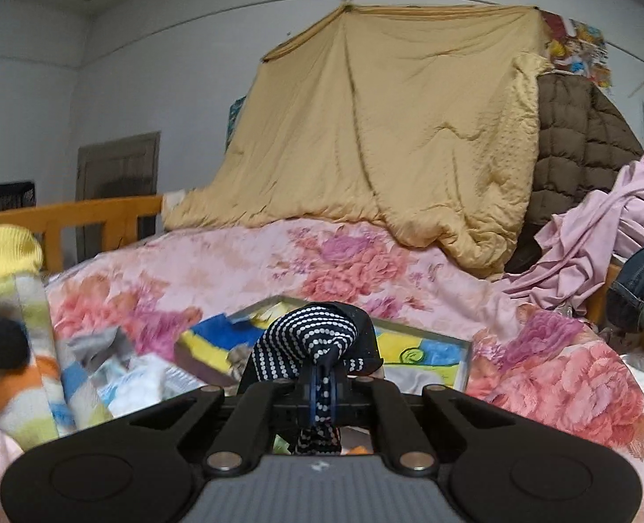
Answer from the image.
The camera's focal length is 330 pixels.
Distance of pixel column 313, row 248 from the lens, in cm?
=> 84 centimetres
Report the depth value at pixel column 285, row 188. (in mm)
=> 1026 millimetres
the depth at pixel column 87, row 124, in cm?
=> 180 centimetres
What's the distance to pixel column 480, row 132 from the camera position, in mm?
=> 948 millimetres
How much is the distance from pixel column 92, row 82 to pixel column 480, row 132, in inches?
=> 101 inches
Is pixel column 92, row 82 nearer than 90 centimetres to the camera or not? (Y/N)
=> N
